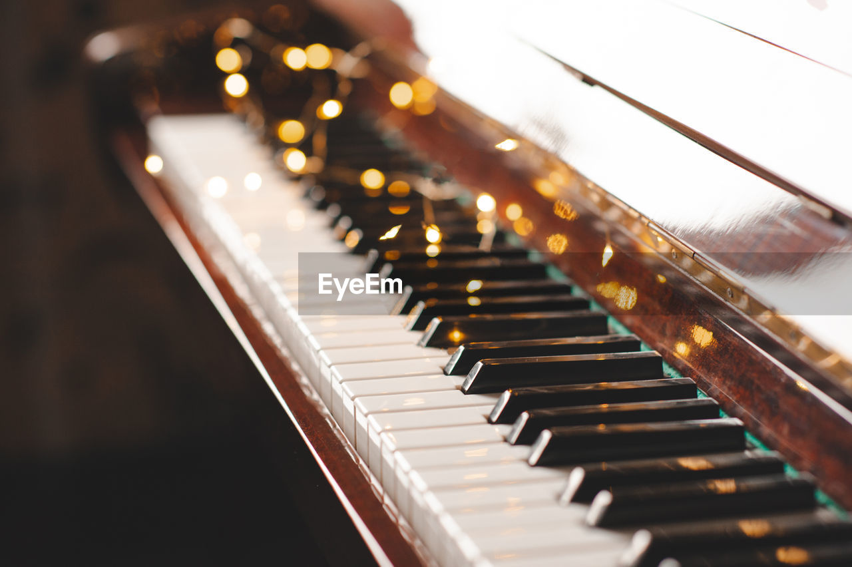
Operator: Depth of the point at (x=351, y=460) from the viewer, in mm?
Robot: Looking through the camera, the point at (x=351, y=460) is about 454 mm away.
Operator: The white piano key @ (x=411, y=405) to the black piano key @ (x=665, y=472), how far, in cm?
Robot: The white piano key @ (x=411, y=405) and the black piano key @ (x=665, y=472) sit about 10 cm from each other.
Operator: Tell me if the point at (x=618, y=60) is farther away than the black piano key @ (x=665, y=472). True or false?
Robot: True
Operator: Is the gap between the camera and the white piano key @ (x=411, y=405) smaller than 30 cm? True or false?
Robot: False
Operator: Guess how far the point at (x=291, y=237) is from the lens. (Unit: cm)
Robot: From the lens, the point at (x=291, y=237) is about 61 cm away.
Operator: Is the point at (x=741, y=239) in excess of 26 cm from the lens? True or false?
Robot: True
